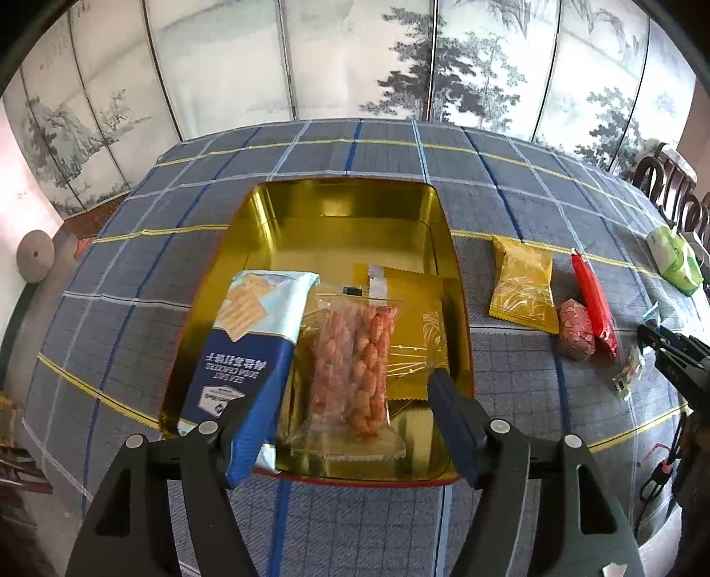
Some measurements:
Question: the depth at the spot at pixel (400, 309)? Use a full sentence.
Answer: The range from the camera to the spot at pixel (400, 309) is 18 cm.

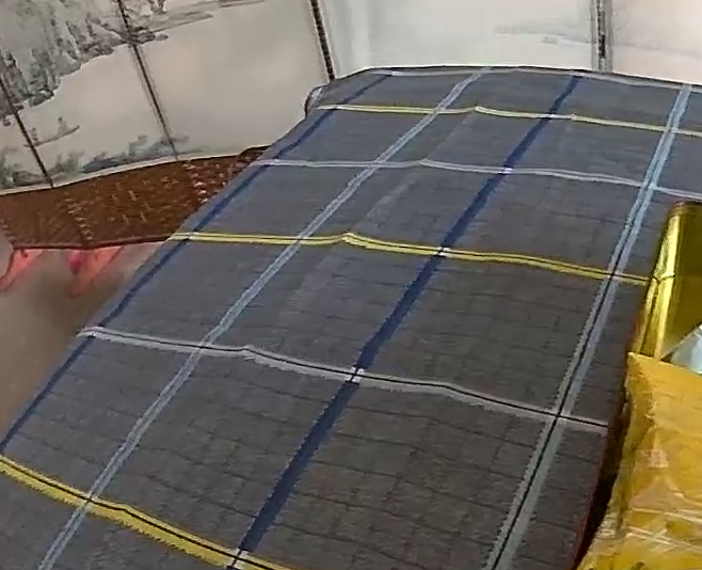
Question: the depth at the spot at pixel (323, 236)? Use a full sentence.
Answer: The range from the camera to the spot at pixel (323, 236) is 44 cm.

